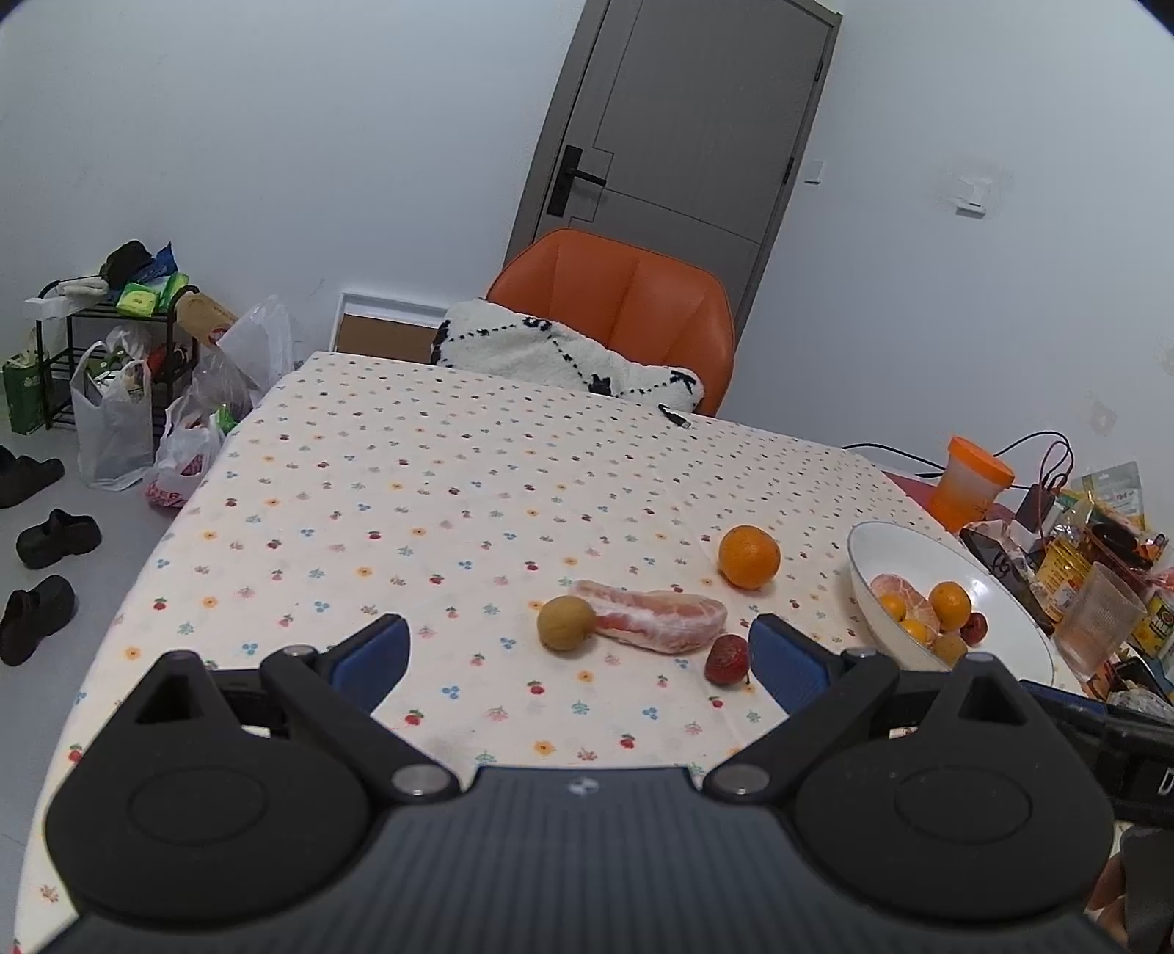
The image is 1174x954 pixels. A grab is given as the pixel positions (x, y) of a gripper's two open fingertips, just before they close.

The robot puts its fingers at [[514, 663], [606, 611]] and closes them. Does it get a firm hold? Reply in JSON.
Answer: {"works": false, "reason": "blocked"}

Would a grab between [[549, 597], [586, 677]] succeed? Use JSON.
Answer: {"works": true}

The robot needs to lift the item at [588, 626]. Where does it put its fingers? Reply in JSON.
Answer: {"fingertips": [[522, 628], [599, 633]]}

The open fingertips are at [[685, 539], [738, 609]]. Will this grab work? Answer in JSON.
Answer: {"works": false, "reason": "slips"}

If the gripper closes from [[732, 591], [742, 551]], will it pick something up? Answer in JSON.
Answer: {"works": true}

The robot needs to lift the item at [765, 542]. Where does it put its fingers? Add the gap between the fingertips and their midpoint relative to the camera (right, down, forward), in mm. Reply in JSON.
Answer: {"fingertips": [[701, 552], [781, 589]], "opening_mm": 58, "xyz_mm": [104, 52, 342]}

